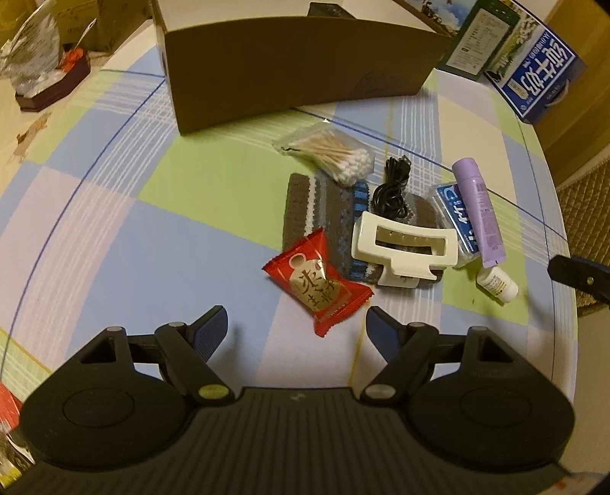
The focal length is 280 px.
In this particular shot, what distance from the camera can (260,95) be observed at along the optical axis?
254 mm

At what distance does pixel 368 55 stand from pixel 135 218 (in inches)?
11.12

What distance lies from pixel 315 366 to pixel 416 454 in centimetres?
16.4

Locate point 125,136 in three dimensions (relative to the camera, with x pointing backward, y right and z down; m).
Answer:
(-0.242, -0.180, -0.110)

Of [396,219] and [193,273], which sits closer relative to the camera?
[193,273]

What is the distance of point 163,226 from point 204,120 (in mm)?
114

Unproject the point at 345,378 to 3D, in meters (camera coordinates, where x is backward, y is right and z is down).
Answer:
(-0.194, 0.036, 0.103)

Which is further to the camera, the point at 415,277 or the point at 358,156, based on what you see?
the point at 358,156

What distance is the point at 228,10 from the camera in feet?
1.064

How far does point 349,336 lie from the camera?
20.7cm

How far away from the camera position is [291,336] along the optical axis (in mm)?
200

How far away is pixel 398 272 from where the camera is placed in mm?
194

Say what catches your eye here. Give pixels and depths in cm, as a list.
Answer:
- striped knit cloth [324,209]: 22.9 cm
- brown open box [297,73]: 24.5 cm

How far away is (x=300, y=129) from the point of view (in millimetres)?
282

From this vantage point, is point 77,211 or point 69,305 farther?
point 77,211

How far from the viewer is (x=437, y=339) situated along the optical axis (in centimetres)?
8.7

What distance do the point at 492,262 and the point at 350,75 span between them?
24.6 centimetres

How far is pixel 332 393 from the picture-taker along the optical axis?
0.060 m
